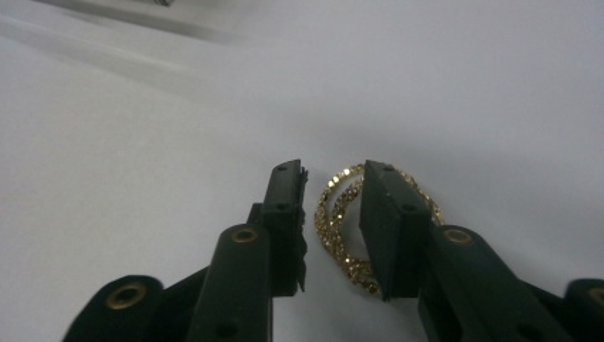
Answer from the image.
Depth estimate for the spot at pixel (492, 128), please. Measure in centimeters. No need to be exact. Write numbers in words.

thirteen centimetres

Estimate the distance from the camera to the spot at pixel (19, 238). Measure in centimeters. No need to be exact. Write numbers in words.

fifteen centimetres

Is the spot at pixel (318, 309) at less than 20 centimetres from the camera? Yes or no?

yes

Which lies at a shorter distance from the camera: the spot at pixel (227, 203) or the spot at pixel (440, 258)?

the spot at pixel (440, 258)

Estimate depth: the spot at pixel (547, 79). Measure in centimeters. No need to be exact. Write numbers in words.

fourteen centimetres

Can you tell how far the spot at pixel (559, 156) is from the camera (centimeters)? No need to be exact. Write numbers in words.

twelve centimetres

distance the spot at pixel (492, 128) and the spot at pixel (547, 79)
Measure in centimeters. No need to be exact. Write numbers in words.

four centimetres

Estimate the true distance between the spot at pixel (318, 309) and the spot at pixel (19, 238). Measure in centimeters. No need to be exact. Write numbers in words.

fifteen centimetres

